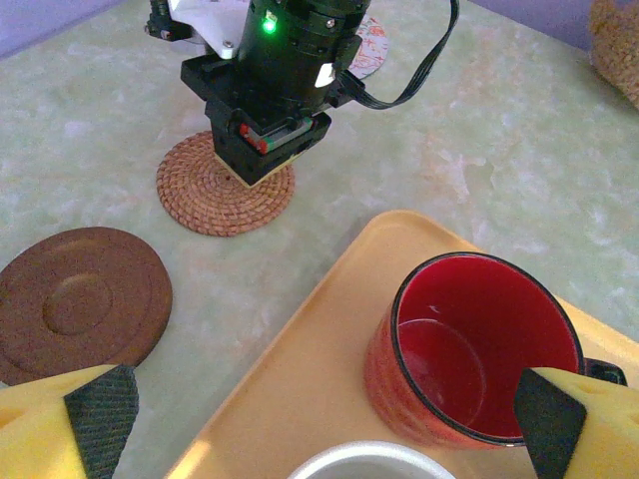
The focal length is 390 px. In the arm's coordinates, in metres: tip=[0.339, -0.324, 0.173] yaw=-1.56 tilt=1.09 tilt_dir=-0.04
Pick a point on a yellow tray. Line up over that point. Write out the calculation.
Yellow tray: at (298, 404)
Spot straight below the gripper: (299, 436)
Error right in the picture ~ -0.001 m
Error up in the picture ~ 0.017 m
Picture right, in the arm's axes = (cos(yaw), sin(yaw)) = (cos(-1.56), sin(-1.56)) = (0.011, -1.000)
Picture up, in the arm's axes = (-sin(yaw), cos(yaw)) = (1.000, 0.011)
Move = error right * picture right + error up * picture up = -0.001 * (0.011, -1.000) + 0.017 * (1.000, 0.011) = (0.017, 0.001) m
New position = tip + move = (0.339, -0.324) + (0.017, 0.001) = (0.356, -0.323) m
Length of the move = sqrt(0.017**2 + 0.001**2) = 0.017 m
Already lined up (within 0.02 m)? 0.017 < 0.02, so yes
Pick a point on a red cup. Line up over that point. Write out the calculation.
Red cup: at (469, 321)
Spot straight below the gripper: (299, 436)
Error right in the picture ~ 0.102 m
Error up in the picture ~ 0.064 m
Picture right, in the arm's axes = (cos(yaw), sin(yaw)) = (cos(-1.56), sin(-1.56)) = (0.011, -1.000)
Picture up, in the arm's axes = (-sin(yaw), cos(yaw)) = (1.000, 0.011)
Move = error right * picture right + error up * picture up = 0.102 * (0.011, -1.000) + 0.064 * (1.000, 0.011) = (0.065, -0.101) m
New position = tip + move = (0.339, -0.324) + (0.065, -0.101) = (0.404, -0.425) m
Length of the move = sqrt(0.065**2 + (-0.101)**2) = 0.120 m
Already lined up (within 0.02 m)? 0.120 >= 0.02, so no
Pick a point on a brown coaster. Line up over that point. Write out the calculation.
Brown coaster: at (203, 195)
Spot straight below the gripper: (299, 436)
Error right in the picture ~ -0.081 m
Error up in the picture ~ 0.164 m
Picture right, in the arm's axes = (cos(yaw), sin(yaw)) = (cos(-1.56), sin(-1.56)) = (0.011, -1.000)
Picture up, in the arm's axes = (-sin(yaw), cos(yaw)) = (1.000, 0.011)
Move = error right * picture right + error up * picture up = -0.081 * (0.011, -1.000) + 0.164 * (1.000, 0.011) = (0.163, 0.083) m
New position = tip + move = (0.339, -0.324) + (0.163, 0.083) = (0.502, -0.241) m
Length of the move = sqrt(0.163**2 + 0.083**2) = 0.183 m
Already lined up (within 0.02 m)? 0.183 >= 0.02, so no
